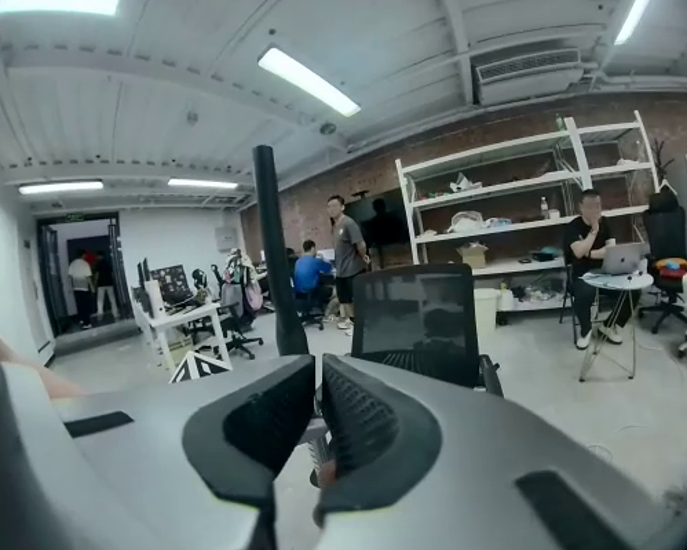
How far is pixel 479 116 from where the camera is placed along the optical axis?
217.8cm

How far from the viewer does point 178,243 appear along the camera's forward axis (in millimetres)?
4112

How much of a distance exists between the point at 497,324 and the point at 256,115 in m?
3.822

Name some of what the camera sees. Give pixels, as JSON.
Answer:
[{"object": "dark bar", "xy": [274, 247]}]

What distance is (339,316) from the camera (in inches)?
125.03

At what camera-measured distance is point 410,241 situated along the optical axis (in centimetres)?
262.8

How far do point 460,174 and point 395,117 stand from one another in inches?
57.29

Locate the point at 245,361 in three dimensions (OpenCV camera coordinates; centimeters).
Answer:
(-110.2, 102.6, 218.3)

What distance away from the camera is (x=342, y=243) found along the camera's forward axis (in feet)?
8.116

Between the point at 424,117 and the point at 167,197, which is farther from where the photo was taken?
the point at 167,197

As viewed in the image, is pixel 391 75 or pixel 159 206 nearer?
pixel 391 75

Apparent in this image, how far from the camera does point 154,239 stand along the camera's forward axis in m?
3.658

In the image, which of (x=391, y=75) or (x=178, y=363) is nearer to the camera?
(x=391, y=75)

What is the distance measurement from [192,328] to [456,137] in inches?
197.80

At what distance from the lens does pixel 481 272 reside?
6.948ft

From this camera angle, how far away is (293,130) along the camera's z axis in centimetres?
263.9

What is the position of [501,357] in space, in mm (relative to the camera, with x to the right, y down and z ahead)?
(1349, 718, 1534)

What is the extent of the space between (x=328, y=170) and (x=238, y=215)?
3.296 m
